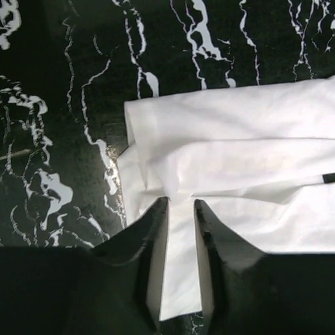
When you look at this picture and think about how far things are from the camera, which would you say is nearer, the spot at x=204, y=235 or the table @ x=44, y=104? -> the spot at x=204, y=235
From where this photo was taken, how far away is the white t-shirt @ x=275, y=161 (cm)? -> 24.8 cm
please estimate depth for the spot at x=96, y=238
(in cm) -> 26.8 cm
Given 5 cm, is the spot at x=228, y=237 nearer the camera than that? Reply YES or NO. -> NO
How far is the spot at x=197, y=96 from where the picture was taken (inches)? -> 9.3 in
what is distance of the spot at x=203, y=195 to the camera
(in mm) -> 256 mm
